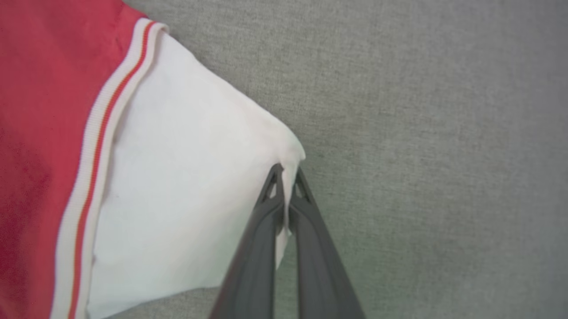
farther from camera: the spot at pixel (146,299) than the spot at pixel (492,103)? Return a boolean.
False
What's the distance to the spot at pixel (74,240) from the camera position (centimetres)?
9.9
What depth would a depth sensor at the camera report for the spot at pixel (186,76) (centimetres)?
11.0
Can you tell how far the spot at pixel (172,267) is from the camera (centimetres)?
10.6
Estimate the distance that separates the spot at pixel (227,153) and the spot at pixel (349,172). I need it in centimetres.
6.5
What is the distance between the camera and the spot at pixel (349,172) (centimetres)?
11.8
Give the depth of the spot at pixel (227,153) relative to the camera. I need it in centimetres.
10.7
